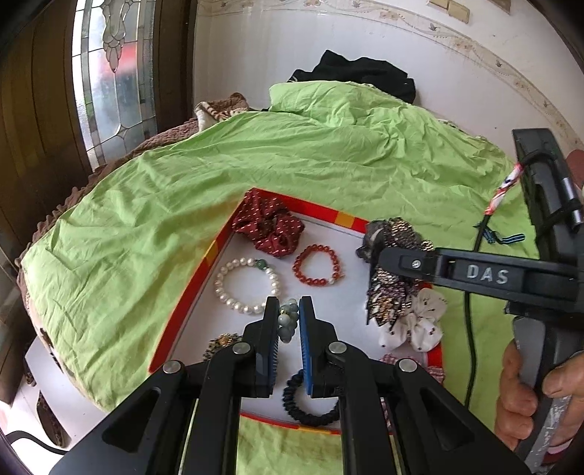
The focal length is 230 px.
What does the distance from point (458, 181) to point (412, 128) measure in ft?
0.638

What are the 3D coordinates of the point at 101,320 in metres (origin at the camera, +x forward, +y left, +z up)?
(0.163, 0.200, -0.085)

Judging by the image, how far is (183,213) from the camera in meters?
0.271

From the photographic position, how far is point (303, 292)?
238 mm

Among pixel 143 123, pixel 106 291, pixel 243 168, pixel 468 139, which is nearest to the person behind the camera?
pixel 106 291

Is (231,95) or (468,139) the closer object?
(468,139)

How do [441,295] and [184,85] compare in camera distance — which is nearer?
[441,295]

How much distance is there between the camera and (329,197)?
382mm

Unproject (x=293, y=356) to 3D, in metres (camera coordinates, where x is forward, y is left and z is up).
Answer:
(0.187, -0.002, -0.108)

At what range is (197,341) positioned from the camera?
0.178m

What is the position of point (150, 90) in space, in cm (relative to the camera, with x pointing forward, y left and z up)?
(65.6, 58.4, 62.0)

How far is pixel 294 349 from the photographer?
0.192m

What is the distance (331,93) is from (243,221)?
0.506 meters

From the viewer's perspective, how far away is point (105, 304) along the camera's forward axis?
17.7cm

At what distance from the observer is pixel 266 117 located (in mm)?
532

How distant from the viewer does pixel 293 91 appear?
0.577 m

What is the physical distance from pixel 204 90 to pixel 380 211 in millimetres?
1051

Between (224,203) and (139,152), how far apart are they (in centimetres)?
36.1

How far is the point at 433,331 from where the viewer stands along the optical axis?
0.182 meters

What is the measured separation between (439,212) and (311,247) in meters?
0.346

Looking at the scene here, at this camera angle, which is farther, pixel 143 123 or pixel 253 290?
pixel 143 123

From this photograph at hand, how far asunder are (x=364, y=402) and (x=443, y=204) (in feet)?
1.798

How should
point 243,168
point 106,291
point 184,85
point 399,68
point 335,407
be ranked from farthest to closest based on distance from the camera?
point 184,85
point 399,68
point 243,168
point 106,291
point 335,407
